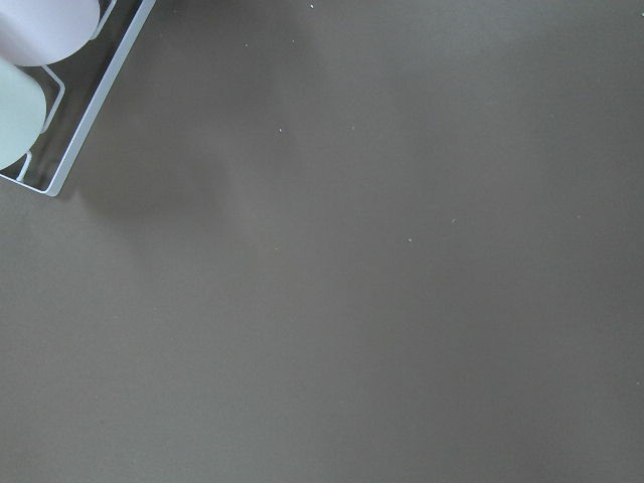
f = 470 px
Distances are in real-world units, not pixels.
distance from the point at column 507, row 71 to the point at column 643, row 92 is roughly 4.6 inches
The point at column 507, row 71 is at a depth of 15.4 inches.
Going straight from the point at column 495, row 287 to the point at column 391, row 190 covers 4.5 inches.
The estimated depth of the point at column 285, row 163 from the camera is 14.8 inches.
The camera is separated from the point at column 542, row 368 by 14.5 inches.
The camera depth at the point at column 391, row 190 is 14.9 inches.
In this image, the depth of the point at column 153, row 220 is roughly 14.5 inches.
